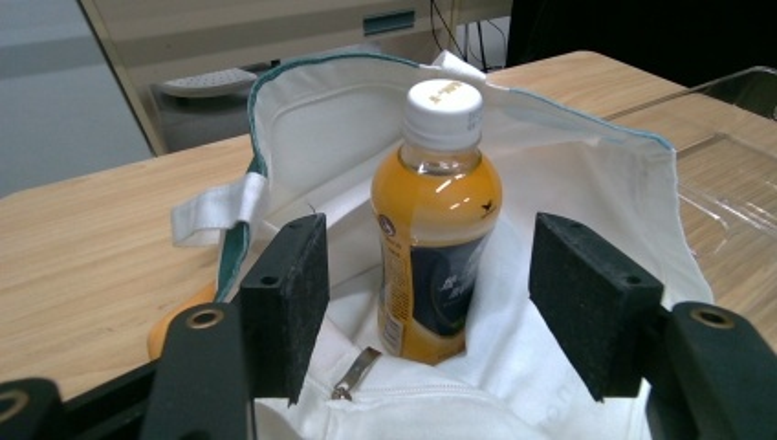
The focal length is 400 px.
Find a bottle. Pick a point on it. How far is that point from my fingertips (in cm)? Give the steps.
Where the fingertips would meet: at (424, 227), depth ≈ 11.2 cm
Bottle: at (437, 228), depth ≈ 16.6 cm
Ahead = object depth - fingertip depth = 16.6 - 11.2 = 5.4 cm
Right of the fingertips ≈ 1.0 cm
Down from the fingertips ≈ 0.1 cm
Distance = sqrt(ahead^2 + right^2 + down^2) = sqrt(5.4^2 + 1.0^2 + 0.1^2) = 5.5 cm
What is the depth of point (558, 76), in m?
0.578
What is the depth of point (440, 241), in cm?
17.0
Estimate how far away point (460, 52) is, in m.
1.781
